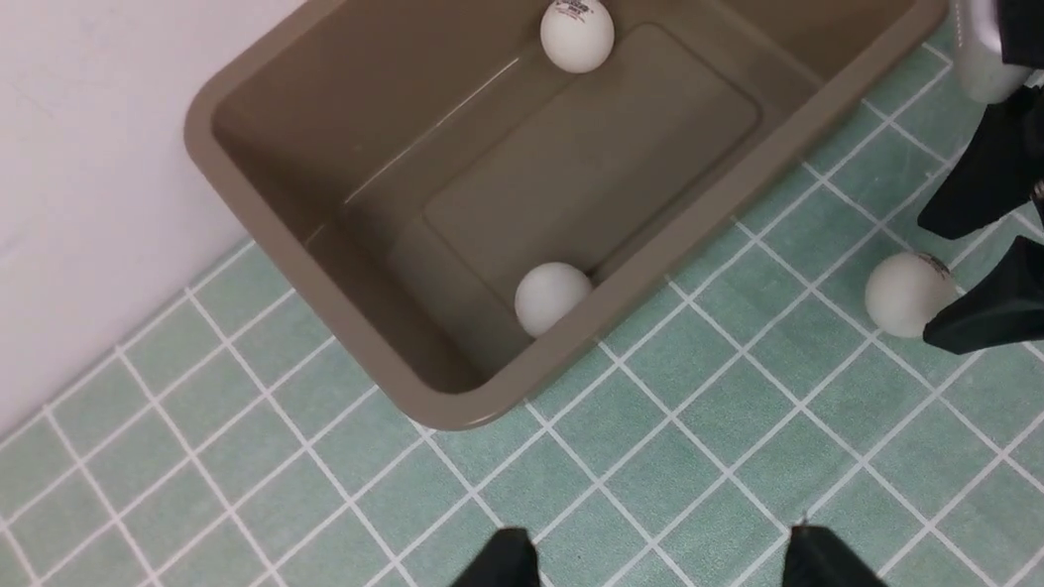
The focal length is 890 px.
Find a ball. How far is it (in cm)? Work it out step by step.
Location: (909, 291)
Endpoints: (876, 325), (936, 259)
Apparent size = √((936 - 876)² + (325 - 259)²) = 89 px
Actual size ≈ 3.8 cm
Distance from the camera = focal length × actual size / apparent size = 890 × 3.8 / 89 = 38.0 cm
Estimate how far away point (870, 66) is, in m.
0.373
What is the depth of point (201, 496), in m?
0.450
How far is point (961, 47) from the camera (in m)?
0.267
